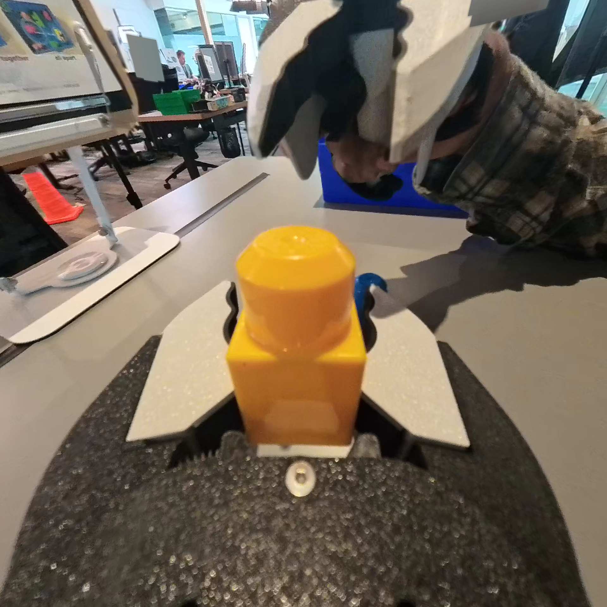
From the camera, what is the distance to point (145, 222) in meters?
0.460

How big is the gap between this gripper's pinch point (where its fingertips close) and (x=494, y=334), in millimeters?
187

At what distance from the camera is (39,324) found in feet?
0.907

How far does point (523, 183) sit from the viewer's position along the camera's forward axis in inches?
8.49

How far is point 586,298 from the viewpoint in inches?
9.45

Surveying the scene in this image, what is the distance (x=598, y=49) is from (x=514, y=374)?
5.797 feet

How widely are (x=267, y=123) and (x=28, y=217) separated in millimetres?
1249

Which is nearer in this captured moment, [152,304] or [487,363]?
[487,363]

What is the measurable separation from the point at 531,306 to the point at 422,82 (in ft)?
0.828

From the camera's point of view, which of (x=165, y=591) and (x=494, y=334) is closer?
(x=165, y=591)

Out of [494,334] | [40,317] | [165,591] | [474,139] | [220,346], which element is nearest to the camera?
[165,591]

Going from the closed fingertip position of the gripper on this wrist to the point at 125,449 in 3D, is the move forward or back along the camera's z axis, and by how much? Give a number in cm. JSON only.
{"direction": "back", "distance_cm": 8.7}

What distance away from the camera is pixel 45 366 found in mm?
240

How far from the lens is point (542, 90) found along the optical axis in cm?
18.6

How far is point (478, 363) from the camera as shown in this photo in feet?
0.665

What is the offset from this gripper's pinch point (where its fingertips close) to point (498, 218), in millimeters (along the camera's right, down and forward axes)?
(190, -73, 104)

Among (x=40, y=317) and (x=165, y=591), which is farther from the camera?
(x=40, y=317)

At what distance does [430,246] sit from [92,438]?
35.6 cm

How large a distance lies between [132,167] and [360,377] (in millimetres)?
4966

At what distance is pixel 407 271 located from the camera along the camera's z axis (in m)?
0.294

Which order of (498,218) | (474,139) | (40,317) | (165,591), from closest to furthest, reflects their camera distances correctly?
1. (165,591)
2. (474,139)
3. (498,218)
4. (40,317)

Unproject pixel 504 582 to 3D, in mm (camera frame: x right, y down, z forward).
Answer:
(30, 42, 38)

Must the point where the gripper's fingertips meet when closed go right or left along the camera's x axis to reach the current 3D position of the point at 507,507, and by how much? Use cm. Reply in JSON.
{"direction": "right", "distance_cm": 4.1}

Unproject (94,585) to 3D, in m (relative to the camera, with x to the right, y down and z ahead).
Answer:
(-0.031, 0.041, 0.037)

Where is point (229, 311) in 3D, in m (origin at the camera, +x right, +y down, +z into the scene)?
(-0.029, 0.003, 0.101)

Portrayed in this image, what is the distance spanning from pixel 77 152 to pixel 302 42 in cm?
35.8

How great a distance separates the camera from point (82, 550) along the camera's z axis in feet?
0.134
